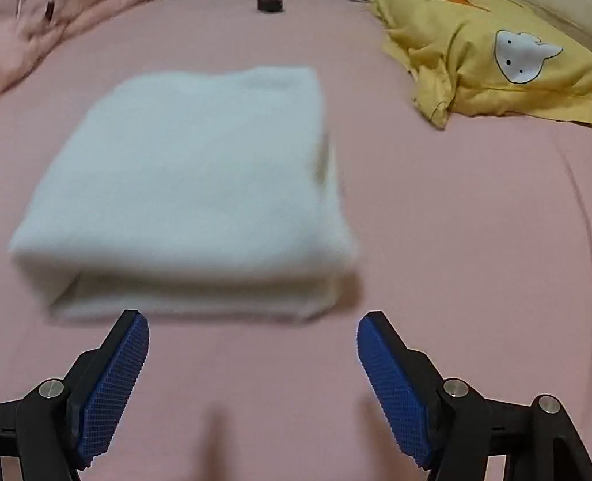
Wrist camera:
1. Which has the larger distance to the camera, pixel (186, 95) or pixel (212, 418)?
Pixel (186, 95)
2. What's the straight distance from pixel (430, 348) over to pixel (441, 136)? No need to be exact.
25 cm
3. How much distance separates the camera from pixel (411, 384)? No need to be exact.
8 cm
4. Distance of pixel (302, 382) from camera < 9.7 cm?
No
